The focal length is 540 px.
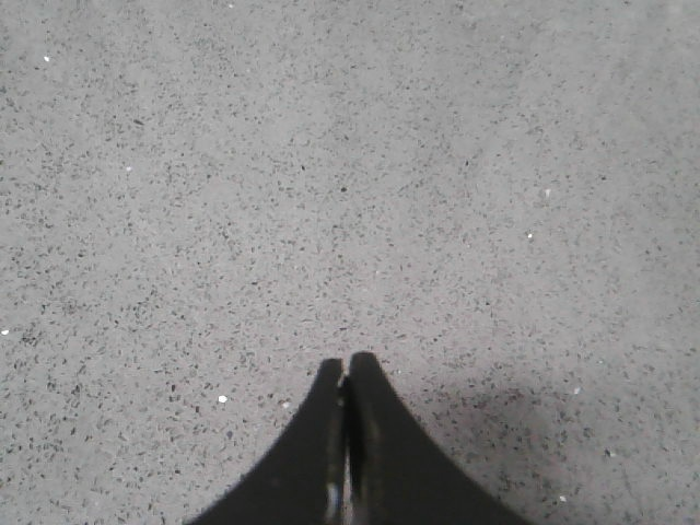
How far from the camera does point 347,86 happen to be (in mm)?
336

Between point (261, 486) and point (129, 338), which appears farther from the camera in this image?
point (129, 338)

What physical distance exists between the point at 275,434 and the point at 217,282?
3.11 inches

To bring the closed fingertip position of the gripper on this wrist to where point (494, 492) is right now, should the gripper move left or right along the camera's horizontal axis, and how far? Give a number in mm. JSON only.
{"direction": "right", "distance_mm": 59}

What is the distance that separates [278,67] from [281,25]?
39mm

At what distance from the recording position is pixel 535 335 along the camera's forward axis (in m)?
0.260

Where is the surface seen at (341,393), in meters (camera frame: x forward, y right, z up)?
(0.096, -0.001, -0.026)

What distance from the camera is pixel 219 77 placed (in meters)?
0.336

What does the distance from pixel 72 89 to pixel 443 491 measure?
0.337 metres

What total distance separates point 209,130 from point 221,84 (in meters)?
0.037

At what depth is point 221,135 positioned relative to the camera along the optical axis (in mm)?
313

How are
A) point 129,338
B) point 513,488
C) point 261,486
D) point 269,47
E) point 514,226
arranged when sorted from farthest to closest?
1. point 269,47
2. point 514,226
3. point 129,338
4. point 513,488
5. point 261,486

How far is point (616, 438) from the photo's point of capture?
0.239 metres

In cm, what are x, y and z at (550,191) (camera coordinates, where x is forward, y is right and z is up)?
(30.3, 11.4, 3.2)

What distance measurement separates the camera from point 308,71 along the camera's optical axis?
1.121ft

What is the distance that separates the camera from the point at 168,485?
222 mm

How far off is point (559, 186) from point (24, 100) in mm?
314

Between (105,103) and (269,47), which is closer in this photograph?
(105,103)

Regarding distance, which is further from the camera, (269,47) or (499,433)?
(269,47)

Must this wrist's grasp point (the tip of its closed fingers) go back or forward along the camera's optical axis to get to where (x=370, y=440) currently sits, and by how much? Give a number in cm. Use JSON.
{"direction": "back", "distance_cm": 3.5}

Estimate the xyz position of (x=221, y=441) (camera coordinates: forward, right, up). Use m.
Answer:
(0.231, -0.053, -0.081)

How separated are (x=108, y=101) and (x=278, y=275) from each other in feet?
0.512

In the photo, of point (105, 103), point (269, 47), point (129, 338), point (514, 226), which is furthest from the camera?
point (269, 47)

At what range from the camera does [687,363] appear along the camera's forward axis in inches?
10.11

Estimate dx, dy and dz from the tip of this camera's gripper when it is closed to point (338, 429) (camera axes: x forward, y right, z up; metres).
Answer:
(-0.031, -0.004, 0.003)

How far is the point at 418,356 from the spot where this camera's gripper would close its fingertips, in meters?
0.140

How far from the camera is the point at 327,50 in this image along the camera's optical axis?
0.351m
